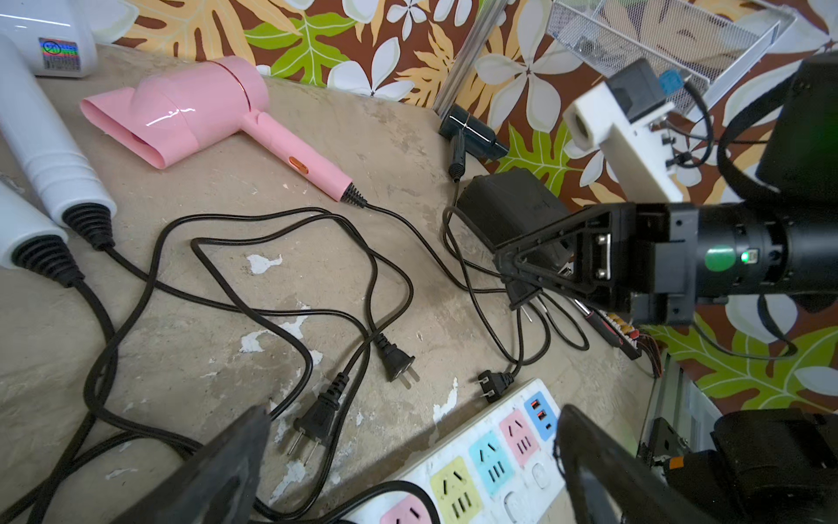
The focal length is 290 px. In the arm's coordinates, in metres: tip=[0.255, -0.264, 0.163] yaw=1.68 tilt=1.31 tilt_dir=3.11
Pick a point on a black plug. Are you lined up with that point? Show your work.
Black plug: pixel (312, 424)
Going straight down, the gripper lands at: (310, 501)
Offset right in the picture ~ -0.011 m
Offset up in the picture ~ 0.037 m
Picture right, in the arm's axes = (cos(yaw), sin(yaw)) = (cos(1.68), sin(1.68)) = (-0.109, 0.994)
Picture up, in the arm's axes = (-sin(yaw), cos(yaw)) = (-0.994, -0.109)
Move = offset right * picture right + offset up * picture up = -0.011 * (-0.109, 0.994) + 0.037 * (-0.994, -0.109) = (-0.036, -0.015) m
Target = tip + move = (0.255, -0.264) + (-0.036, -0.015) = (0.219, -0.279) m
Length of the move = sqrt((-0.036)**2 + (-0.015)**2) = 0.039 m
Lined up (within 0.02 m)? 0.039 >= 0.02, so no
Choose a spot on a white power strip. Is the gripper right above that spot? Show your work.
White power strip: pixel (490, 477)
Going straight down, the gripper lands at: (310, 501)
Offset right in the picture ~ 0.129 m
Offset up in the picture ~ 0.020 m
Picture right, in the arm's axes = (cos(yaw), sin(yaw)) = (cos(1.68), sin(1.68)) = (-0.109, 0.994)
Picture up, in the arm's axes = (-sin(yaw), cos(yaw)) = (-0.994, -0.109)
Move = offset right * picture right + offset up * picture up = 0.129 * (-0.109, 0.994) + 0.020 * (-0.994, -0.109) = (-0.034, 0.126) m
Target = tip + move = (0.255, -0.264) + (-0.034, 0.126) = (0.221, -0.138) m
Length of the move = sqrt((-0.034)**2 + 0.126**2) = 0.131 m
Lined up (within 0.02 m)? 0.131 >= 0.02, so no
